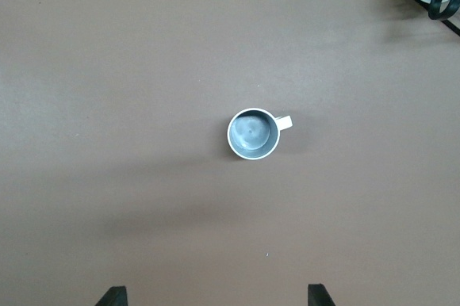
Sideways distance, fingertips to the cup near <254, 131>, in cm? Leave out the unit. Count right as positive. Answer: +4.3
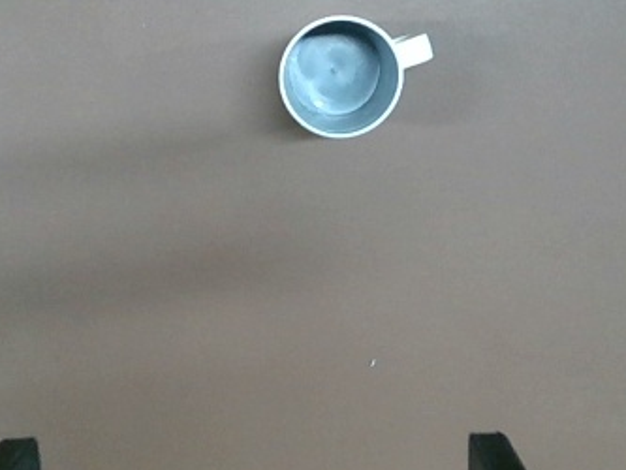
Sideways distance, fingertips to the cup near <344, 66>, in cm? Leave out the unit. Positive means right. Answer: +4.6
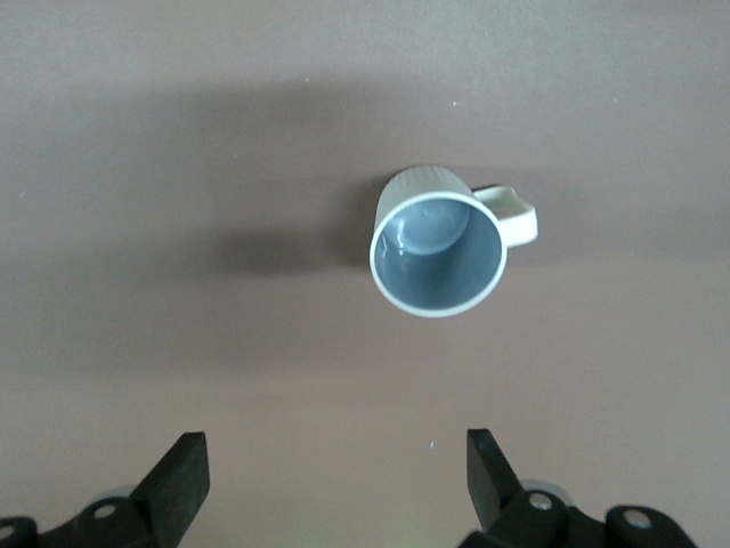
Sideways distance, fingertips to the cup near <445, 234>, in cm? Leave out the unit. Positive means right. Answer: +7.6
